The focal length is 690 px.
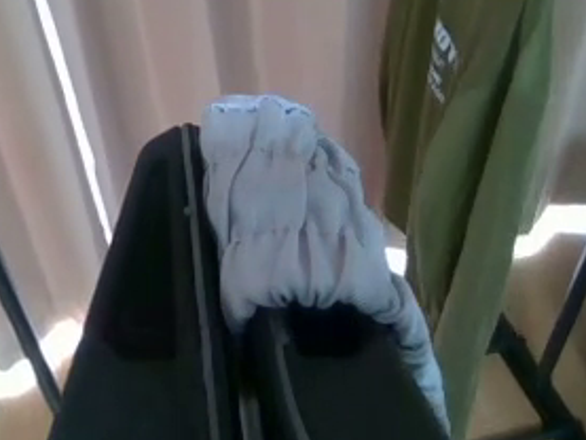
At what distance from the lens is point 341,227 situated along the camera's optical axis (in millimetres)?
95

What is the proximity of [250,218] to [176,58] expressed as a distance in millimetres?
851

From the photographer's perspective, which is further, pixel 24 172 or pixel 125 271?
pixel 24 172

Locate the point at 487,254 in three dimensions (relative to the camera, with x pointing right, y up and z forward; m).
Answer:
(0.139, -0.024, 0.554)

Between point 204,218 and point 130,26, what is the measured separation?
0.824m

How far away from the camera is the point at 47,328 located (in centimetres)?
126.3

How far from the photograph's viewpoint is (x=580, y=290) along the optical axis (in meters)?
1.036

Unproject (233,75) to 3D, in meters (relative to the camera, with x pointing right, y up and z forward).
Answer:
(-0.082, 0.196, 0.932)

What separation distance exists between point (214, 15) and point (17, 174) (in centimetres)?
38.1

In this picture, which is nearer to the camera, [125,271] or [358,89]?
[125,271]

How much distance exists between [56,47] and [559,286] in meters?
1.000

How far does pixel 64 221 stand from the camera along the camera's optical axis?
1040mm

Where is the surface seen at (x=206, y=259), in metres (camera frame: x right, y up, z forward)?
(-0.011, -0.005, 0.090)

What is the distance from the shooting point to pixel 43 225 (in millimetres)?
1046

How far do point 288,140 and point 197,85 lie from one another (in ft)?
2.806

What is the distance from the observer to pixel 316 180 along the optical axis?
0.326ft

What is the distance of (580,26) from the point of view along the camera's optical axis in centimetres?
109.6

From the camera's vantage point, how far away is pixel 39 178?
3.241ft

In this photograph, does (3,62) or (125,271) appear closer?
(125,271)

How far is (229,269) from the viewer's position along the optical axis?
8.6cm

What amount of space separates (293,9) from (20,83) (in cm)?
36.9
